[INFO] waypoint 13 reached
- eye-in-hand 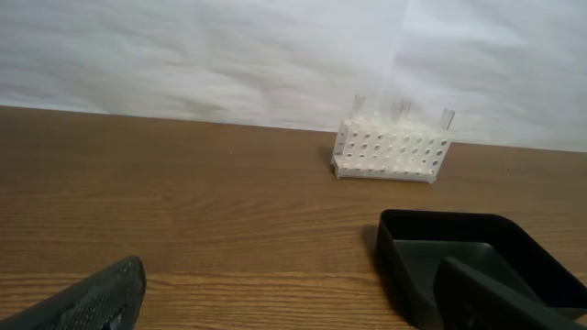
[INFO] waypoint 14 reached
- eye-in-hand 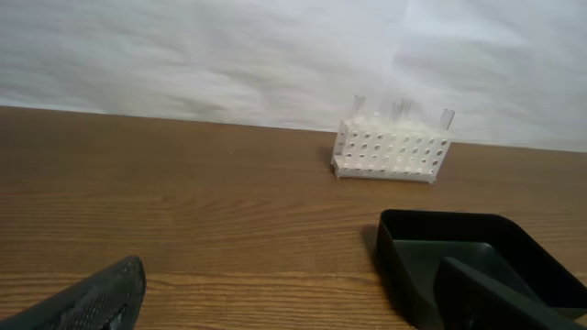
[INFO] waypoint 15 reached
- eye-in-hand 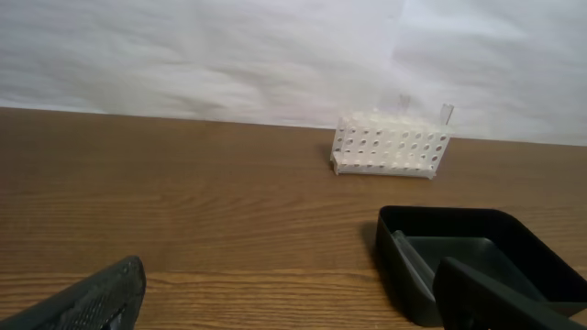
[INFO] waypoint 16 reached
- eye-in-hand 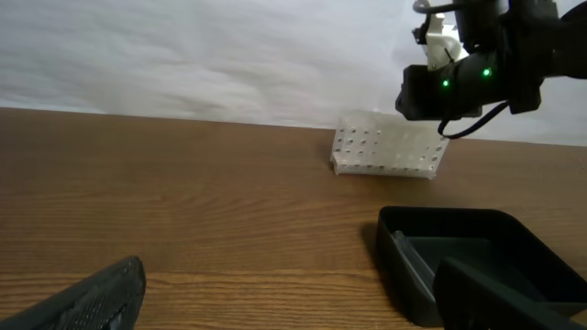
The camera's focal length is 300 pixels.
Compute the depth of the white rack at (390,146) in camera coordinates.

19.1 in.

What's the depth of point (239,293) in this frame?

11.0 in.

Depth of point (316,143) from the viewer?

23.0 in.

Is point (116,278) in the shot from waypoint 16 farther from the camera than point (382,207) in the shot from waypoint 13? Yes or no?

No.

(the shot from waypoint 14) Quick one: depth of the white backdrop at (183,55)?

21.8 in.

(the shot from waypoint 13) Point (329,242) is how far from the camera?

14.1 in.

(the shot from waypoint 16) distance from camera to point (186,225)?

13.8 in.

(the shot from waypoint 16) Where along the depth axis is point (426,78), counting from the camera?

14.3 in.

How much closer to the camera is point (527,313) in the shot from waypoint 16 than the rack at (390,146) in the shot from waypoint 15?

16.6 in.

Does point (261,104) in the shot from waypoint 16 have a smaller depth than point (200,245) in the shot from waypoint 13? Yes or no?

No.

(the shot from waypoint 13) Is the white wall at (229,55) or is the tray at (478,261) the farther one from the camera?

The white wall.

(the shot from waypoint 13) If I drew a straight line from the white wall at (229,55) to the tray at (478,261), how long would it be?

20.3 in.

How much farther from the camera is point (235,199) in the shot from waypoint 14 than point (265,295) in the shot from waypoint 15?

4.9 in.

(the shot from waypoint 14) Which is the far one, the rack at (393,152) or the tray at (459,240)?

The rack.

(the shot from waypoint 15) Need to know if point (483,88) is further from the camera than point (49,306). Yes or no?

Yes.

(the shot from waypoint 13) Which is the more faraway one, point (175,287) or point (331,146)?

Point (331,146).

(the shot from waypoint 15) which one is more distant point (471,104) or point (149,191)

Point (471,104).

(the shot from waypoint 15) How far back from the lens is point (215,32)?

21.2 in.

